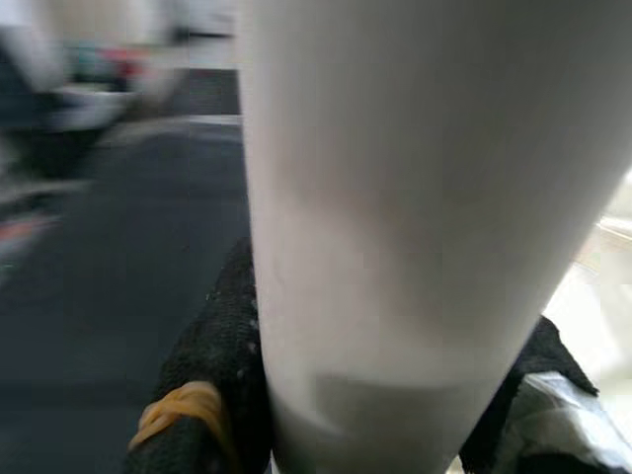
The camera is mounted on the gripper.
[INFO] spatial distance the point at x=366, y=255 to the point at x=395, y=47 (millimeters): 23
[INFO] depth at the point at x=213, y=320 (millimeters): 61
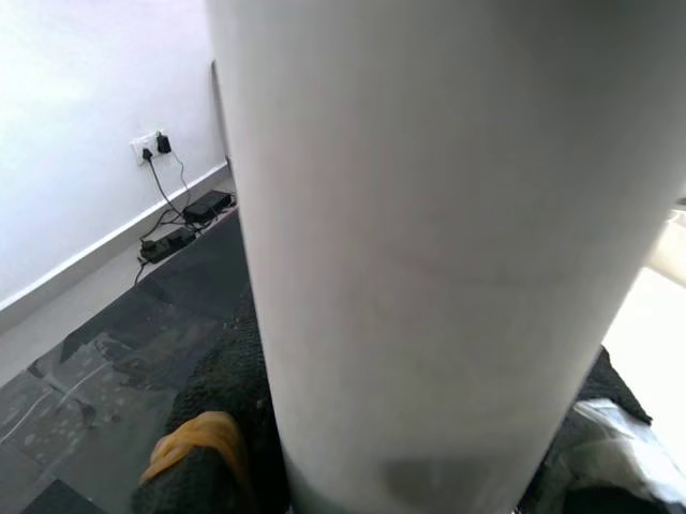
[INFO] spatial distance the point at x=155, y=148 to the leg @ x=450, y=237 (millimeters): 1713
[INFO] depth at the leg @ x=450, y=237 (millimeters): 55
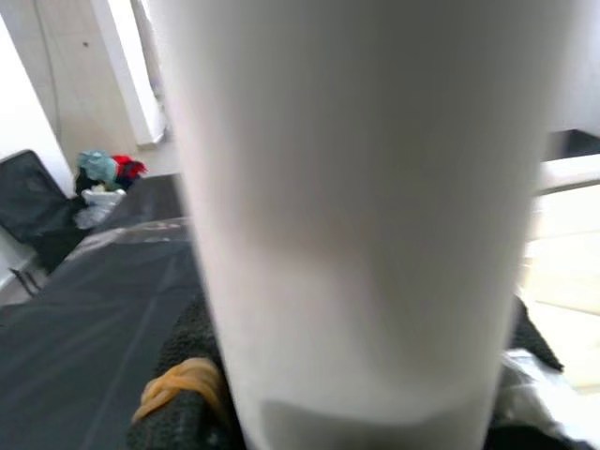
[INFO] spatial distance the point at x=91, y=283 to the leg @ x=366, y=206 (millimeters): 449
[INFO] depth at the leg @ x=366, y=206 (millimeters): 55
